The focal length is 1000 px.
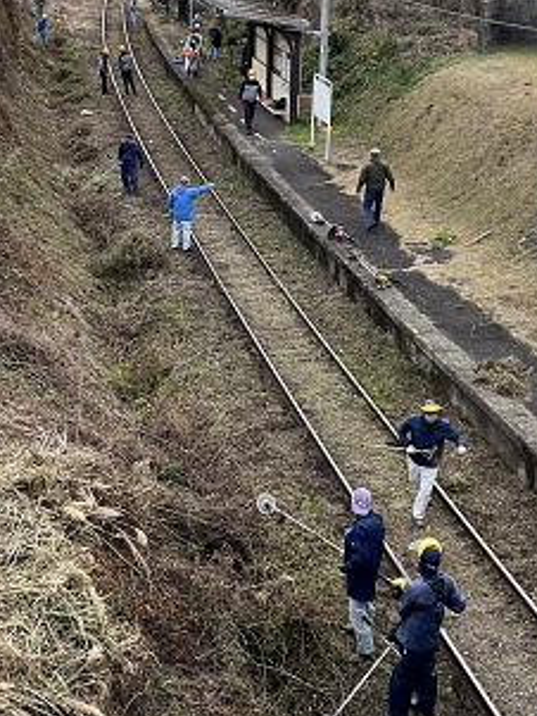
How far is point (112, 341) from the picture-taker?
13063 millimetres

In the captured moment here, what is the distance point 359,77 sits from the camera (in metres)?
25.6

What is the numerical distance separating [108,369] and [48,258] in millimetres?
3106

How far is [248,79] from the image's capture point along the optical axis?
23285 millimetres

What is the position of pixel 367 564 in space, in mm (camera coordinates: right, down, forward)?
(763, 1584, 7974)

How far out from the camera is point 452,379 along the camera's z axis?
12255 millimetres

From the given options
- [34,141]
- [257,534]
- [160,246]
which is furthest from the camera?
[34,141]

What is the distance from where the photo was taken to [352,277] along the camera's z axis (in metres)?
15.5

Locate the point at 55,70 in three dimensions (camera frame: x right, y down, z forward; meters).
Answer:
(-6.48, -8.73, 29.60)

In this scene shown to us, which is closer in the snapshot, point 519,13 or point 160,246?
point 160,246

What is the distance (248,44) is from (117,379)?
58.4ft

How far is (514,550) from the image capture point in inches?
385

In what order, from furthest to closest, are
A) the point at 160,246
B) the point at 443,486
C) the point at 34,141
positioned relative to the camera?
the point at 34,141
the point at 160,246
the point at 443,486

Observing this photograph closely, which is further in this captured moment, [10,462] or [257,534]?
[257,534]

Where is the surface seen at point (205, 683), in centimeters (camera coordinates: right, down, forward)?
(-43, 220, 711)

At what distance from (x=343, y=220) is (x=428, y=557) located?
11.6 meters

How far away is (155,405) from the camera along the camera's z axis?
10828mm

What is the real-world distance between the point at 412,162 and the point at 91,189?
672 centimetres

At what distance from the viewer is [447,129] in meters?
20.7

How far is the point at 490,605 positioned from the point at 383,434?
305cm

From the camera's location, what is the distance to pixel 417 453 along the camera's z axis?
9796 millimetres

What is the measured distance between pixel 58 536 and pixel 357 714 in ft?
9.12
